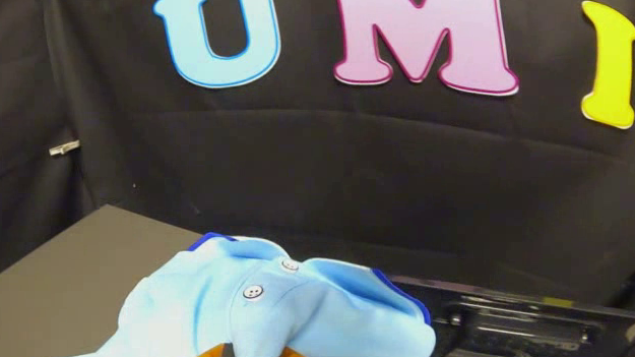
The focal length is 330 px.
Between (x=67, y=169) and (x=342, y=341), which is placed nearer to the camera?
(x=342, y=341)

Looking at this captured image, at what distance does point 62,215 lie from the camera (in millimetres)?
952

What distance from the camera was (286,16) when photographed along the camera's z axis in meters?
0.65

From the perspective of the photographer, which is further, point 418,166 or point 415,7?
point 418,166

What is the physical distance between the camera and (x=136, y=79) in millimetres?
823

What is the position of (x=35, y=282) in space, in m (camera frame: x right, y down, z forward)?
(-0.395, 0.160, 0.323)

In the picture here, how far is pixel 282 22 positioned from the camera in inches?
25.76

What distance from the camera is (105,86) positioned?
86.6 cm

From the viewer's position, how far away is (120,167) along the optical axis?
1.03m

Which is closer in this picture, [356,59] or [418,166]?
[356,59]

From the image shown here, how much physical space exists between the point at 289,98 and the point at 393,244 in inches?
19.45

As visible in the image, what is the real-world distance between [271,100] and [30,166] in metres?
0.86

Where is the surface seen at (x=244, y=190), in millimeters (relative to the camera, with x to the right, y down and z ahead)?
(-204, 38, 916)

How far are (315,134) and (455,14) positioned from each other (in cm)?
45.0

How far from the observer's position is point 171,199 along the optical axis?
104.1 cm

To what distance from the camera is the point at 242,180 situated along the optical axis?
90.0cm

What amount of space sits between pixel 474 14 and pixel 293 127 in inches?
20.23

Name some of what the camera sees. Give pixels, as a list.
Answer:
- light blue buttoned shirt [246,318]
